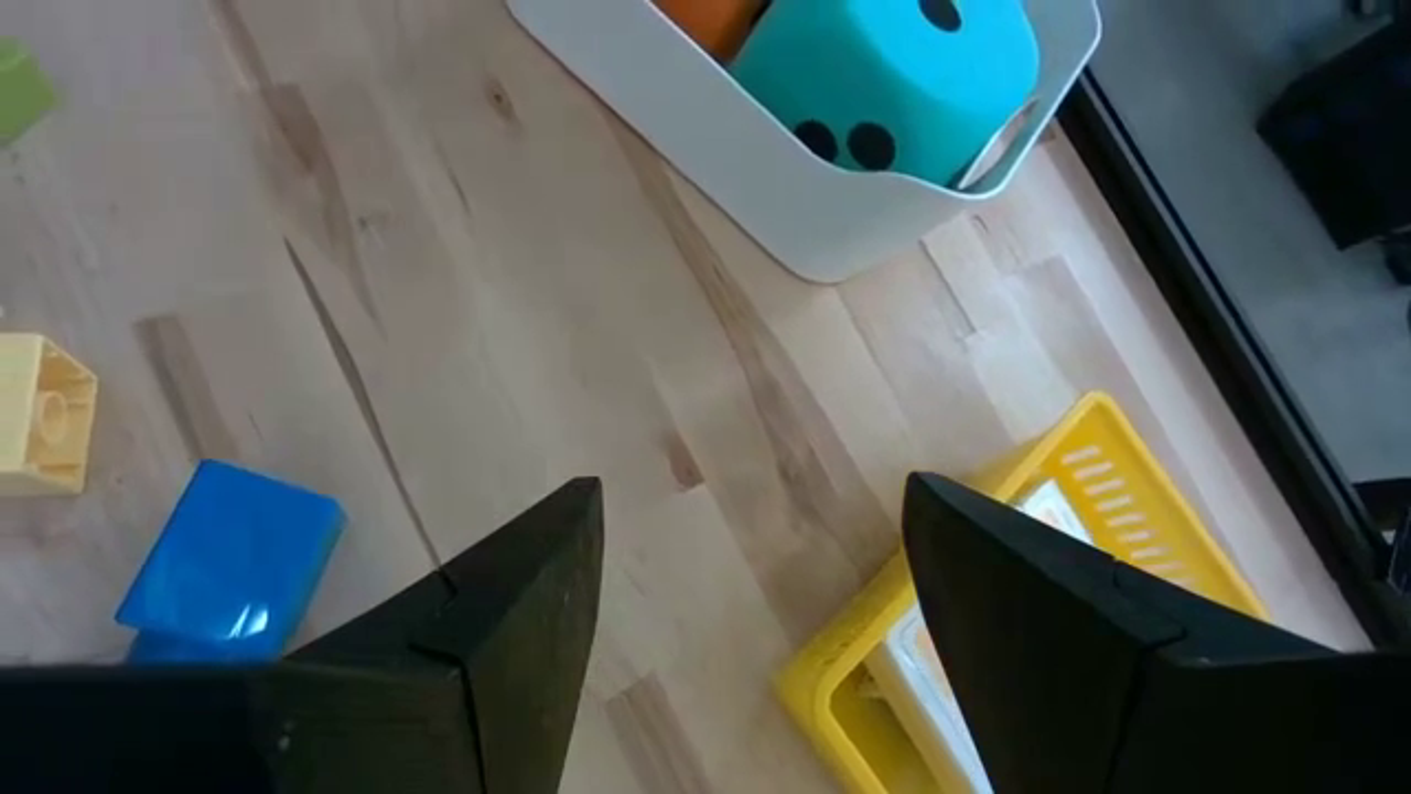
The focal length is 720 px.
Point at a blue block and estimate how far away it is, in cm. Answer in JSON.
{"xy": [228, 550], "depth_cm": 16.1}
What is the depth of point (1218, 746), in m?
0.05
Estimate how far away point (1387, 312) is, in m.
2.09
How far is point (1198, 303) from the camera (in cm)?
35.4
